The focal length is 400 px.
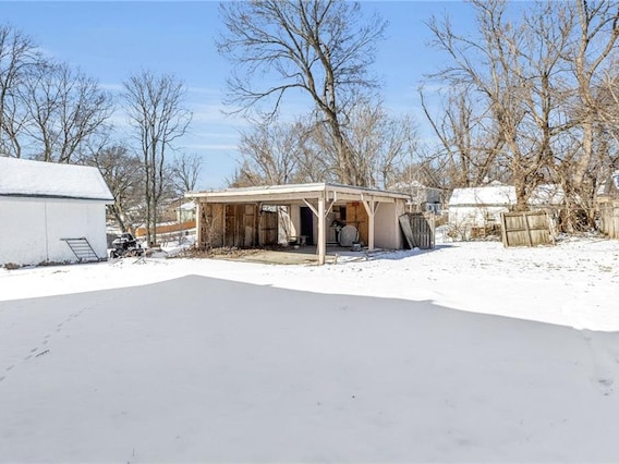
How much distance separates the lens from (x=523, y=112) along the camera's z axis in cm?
2004

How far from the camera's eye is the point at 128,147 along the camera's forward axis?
25.7m

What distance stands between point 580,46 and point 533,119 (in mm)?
3681

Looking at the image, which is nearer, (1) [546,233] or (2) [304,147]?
(1) [546,233]

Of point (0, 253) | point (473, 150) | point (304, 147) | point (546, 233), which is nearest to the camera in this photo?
point (0, 253)

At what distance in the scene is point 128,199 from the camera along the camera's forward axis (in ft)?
86.9

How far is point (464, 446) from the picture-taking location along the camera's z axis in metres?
2.39

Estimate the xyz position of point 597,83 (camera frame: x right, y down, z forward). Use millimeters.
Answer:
(11791, -6088, 16612)

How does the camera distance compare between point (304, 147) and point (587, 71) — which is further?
point (304, 147)

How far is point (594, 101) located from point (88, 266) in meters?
18.2

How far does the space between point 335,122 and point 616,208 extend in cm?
1271

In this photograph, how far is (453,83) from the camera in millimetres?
22142

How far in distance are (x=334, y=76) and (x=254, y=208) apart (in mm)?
9349

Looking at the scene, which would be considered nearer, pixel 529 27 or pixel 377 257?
pixel 377 257

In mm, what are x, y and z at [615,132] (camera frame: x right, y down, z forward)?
(12150, -3966, 16146)

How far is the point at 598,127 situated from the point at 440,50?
348 inches

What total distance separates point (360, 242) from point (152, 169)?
1477 cm

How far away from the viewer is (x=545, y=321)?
488cm

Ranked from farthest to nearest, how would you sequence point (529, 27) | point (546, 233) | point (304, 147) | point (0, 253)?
point (304, 147), point (529, 27), point (546, 233), point (0, 253)

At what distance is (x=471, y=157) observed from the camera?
2431 centimetres

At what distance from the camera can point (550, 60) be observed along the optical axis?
18653 millimetres

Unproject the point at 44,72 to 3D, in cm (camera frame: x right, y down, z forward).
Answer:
(-1571, -945, 2376)

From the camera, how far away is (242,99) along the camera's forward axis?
21.5 meters
